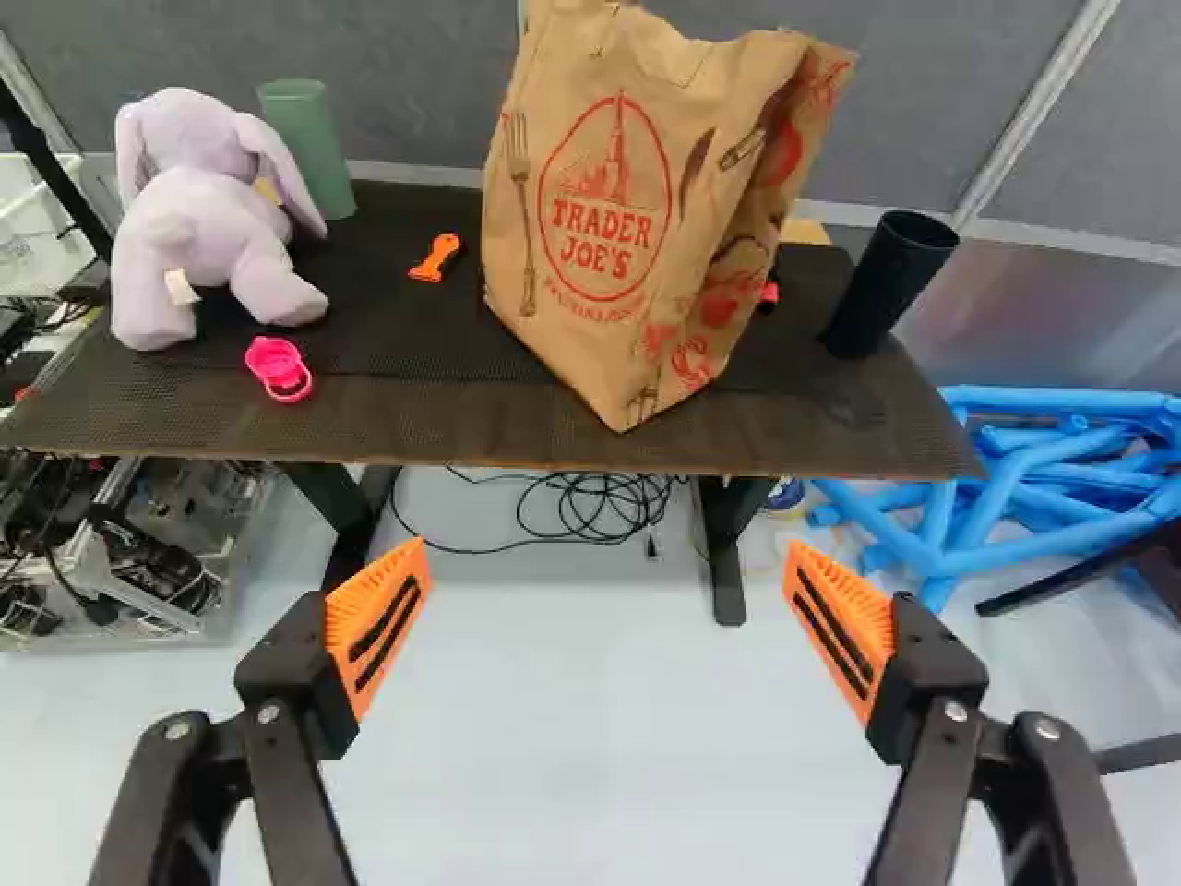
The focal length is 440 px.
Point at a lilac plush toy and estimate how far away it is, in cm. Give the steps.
Position in the image: (192, 239)
Edges: (123, 220), (320, 215)
Size in pixels = √((320 − 123)² + (220 − 215)²) = 197 px
Real size ≈ 21.8 cm
Depth = focal length × real size ÷ size in pixels = 440 × 21.8 ÷ 197 = 48.7 cm
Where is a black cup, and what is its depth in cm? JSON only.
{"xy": [892, 281], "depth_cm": 52.0}
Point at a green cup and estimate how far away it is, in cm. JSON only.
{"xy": [309, 148], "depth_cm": 60.9}
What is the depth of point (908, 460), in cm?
51.8
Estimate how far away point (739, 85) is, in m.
0.300
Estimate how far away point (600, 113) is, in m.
0.423
